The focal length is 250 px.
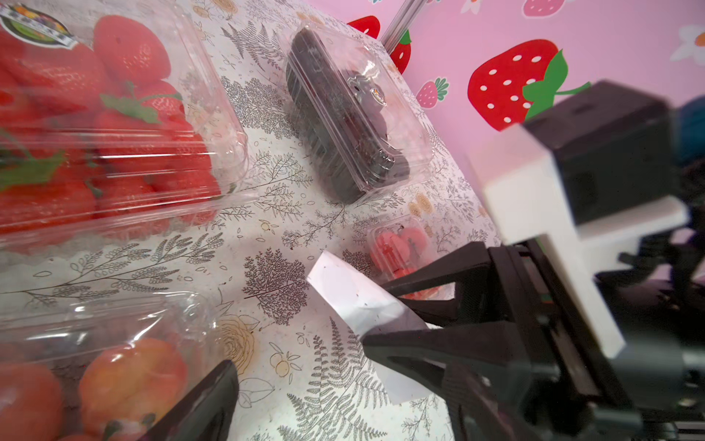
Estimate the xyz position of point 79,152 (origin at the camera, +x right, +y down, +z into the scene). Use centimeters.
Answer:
(-13.5, -3.7, 12.6)

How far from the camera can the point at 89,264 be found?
0.148 meters

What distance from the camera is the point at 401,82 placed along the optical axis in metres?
0.629

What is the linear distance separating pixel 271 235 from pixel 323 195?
3.37 inches

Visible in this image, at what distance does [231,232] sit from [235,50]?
0.243m

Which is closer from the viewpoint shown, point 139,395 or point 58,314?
point 139,395

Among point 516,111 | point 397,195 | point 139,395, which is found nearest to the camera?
point 139,395

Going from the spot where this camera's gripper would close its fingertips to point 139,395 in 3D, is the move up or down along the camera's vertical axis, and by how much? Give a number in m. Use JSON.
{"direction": "down", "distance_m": 0.020}

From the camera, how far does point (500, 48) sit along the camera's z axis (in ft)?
1.793

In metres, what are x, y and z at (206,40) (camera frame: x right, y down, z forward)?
(-0.162, -0.207, 0.291)

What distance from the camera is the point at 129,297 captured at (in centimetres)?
15.2

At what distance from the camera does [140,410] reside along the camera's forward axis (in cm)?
10.9

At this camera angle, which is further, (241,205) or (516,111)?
(516,111)

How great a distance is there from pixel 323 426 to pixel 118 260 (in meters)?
0.176

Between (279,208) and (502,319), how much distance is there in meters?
0.197

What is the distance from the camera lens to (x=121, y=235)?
6.39 inches

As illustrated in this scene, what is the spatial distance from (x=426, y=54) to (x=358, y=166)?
23.55 inches

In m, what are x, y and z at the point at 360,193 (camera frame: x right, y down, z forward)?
(0.018, -0.035, 0.268)

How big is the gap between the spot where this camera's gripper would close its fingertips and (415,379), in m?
0.066

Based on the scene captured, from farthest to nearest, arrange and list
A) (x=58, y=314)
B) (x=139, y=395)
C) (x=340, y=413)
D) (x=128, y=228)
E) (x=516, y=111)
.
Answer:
(x=516, y=111), (x=340, y=413), (x=128, y=228), (x=58, y=314), (x=139, y=395)

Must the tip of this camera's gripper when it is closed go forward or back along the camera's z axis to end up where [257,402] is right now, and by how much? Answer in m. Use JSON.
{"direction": "forward", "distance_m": 0.069}

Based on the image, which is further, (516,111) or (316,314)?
(516,111)

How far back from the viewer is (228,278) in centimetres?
18.9

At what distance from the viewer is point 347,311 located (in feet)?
0.480

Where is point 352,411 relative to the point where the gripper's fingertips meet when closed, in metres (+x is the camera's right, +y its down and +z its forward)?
(0.007, 0.086, 0.102)

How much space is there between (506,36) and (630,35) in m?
0.197

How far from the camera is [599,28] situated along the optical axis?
1.443ft
